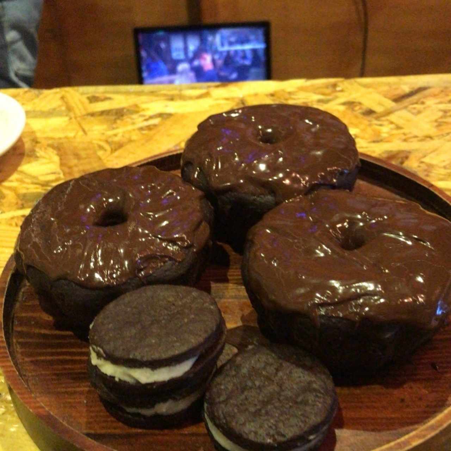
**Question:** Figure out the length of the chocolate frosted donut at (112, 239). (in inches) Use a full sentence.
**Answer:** The overall length of the chocolate frosted donut at (112, 239) works out to 3.5 inches.

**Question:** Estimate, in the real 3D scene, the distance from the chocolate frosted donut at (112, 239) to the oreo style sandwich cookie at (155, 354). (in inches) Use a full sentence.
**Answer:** Measured point to point, the chocolate frosted donut at (112, 239) and the oreo style sandwich cookie at (155, 354) are 2.8 inches apart.

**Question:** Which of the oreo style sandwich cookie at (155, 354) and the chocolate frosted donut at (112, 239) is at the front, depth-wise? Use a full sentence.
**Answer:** For the oreo style sandwich cookie at (155, 354) versus the chocolate frosted donut at (112, 239), closer to the camera is the oreo style sandwich cookie.

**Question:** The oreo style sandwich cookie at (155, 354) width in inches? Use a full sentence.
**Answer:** Measured across, the oreo style sandwich cookie at (155, 354) comes to 2.3 inches.

